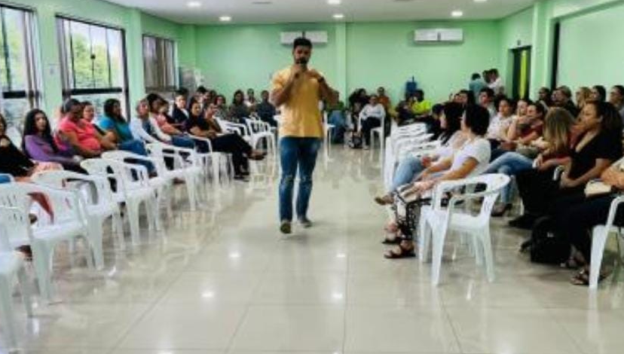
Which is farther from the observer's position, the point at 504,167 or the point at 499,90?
the point at 499,90

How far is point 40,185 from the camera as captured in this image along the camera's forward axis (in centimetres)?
323

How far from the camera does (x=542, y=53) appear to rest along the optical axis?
9.38m

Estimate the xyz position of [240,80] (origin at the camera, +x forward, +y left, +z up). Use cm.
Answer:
(1337, 171, 229)

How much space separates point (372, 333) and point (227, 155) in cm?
463

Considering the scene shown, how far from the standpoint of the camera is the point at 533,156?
501cm

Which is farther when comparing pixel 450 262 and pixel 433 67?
pixel 433 67

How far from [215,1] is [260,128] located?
7.24ft

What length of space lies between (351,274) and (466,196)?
83 centimetres

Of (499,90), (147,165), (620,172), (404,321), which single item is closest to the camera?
(404,321)

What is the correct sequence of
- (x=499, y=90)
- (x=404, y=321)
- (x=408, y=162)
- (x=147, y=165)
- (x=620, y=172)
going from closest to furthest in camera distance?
(x=404, y=321), (x=620, y=172), (x=408, y=162), (x=147, y=165), (x=499, y=90)

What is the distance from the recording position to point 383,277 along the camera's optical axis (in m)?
3.37

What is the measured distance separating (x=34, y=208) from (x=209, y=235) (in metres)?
1.25

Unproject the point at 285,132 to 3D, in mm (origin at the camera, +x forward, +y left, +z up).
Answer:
(4331, 205, 344)

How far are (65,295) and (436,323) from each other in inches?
78.4

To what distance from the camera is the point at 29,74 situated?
6.91 meters

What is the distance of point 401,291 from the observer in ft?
10.3

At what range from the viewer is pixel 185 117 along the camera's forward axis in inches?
285

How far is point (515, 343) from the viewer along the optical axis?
8.26 feet

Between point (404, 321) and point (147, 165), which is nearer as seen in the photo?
point (404, 321)

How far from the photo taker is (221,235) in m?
4.35

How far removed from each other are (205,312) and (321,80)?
2076mm

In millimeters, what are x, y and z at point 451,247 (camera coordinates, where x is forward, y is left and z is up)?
(3979, -980, -494)
